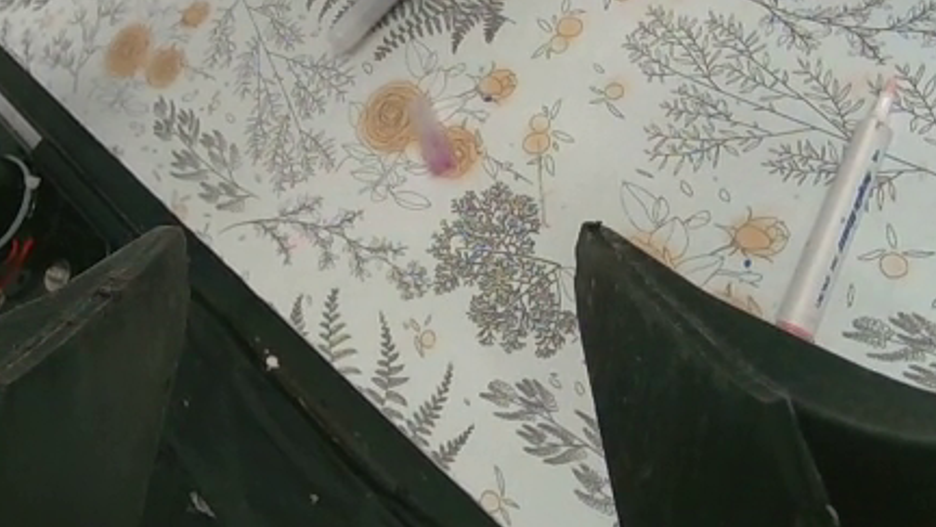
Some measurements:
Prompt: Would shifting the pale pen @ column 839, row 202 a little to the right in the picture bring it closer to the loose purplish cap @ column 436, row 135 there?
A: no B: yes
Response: A

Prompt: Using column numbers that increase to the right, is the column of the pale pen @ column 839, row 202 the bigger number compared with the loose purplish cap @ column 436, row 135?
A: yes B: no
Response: A

